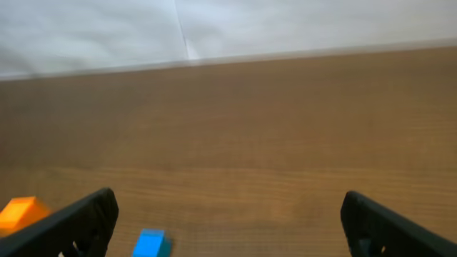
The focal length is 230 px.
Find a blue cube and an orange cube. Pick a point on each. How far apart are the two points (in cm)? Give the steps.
Blue cube: at (152, 243), depth ≈ 23.0 cm
Orange cube: at (23, 213), depth ≈ 21.4 cm
Gap across the image ≈ 12.0 cm
Depth gap = 23.0 − 21.4 = 1.6 cm
Total distance = √(gap across the image² + depth gap²) = √(12.0² + 1.6²) = 12.1 cm
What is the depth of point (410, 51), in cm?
50.7
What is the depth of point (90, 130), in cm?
45.7
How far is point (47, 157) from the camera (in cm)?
41.0
